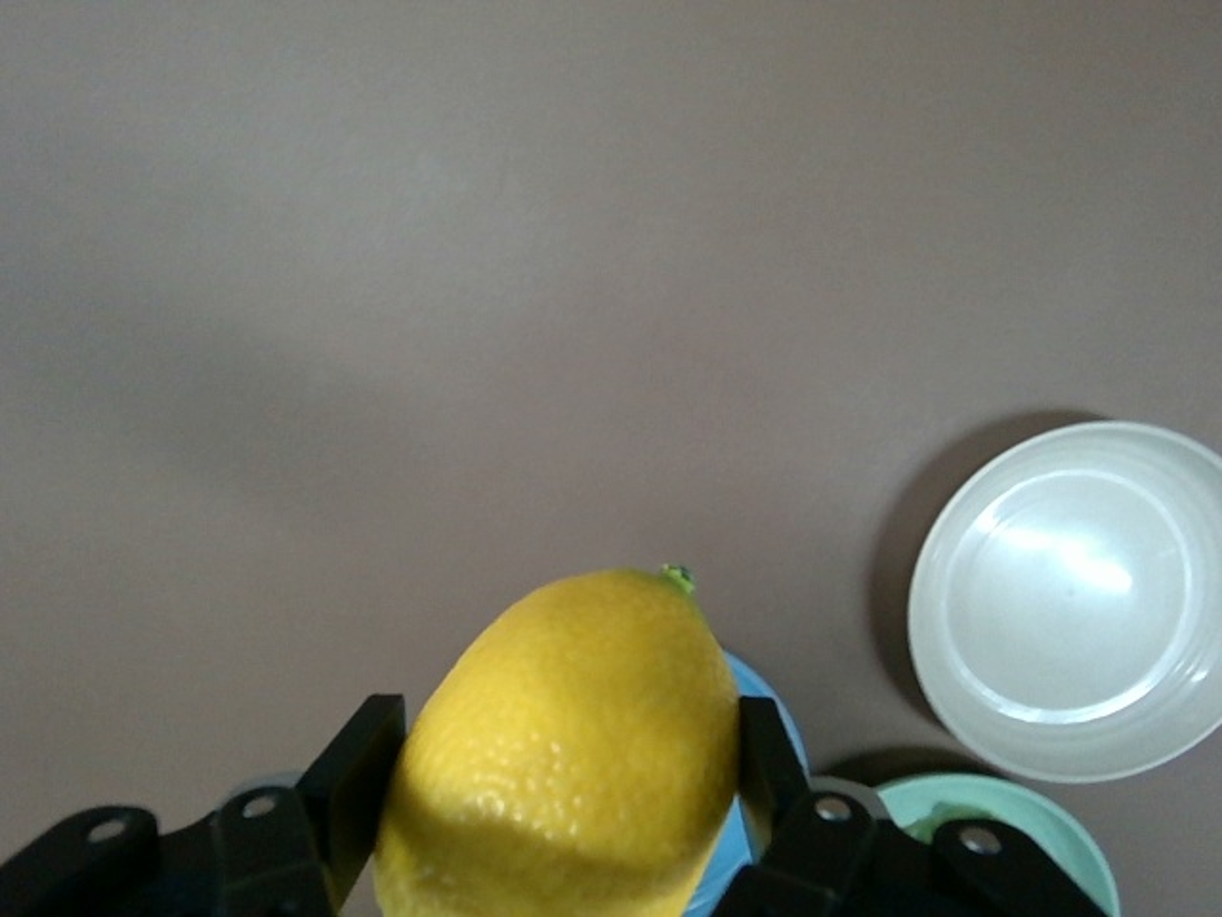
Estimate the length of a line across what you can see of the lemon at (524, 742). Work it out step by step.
Physical size ≈ 6.0 cm
Edge pixels: (405, 742), (736, 742)
Size in the image = 736 − 405 = 331 px
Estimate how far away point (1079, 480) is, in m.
0.396
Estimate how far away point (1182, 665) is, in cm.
40.6
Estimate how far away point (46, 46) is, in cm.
37.6
